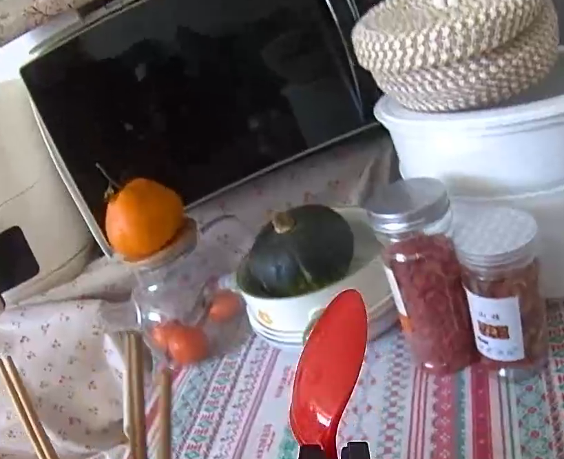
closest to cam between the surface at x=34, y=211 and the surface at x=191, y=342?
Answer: the surface at x=191, y=342
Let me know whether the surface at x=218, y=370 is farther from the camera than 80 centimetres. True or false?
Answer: false
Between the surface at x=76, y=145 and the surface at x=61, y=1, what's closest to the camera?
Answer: the surface at x=61, y=1
